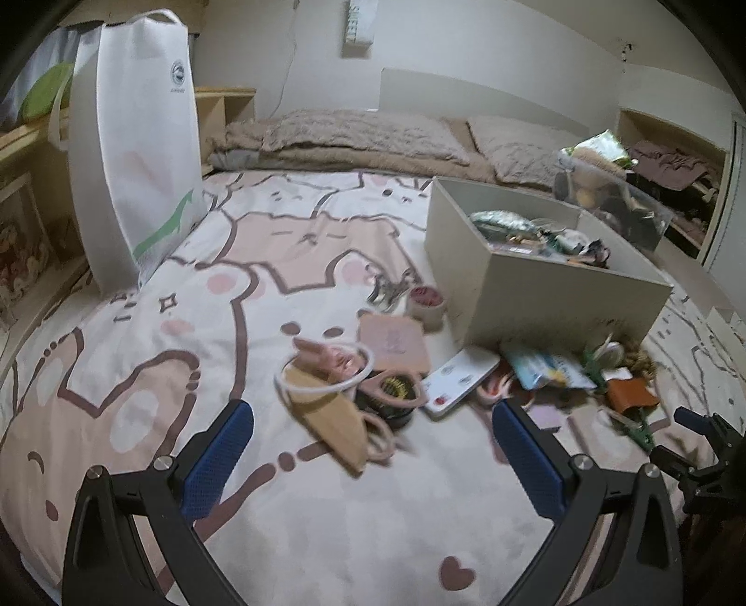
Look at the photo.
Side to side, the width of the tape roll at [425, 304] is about 4.1 centimetres.
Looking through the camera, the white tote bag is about 27.1 centimetres away.
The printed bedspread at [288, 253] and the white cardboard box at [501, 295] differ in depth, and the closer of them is the white cardboard box.
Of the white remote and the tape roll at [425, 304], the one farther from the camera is the tape roll.
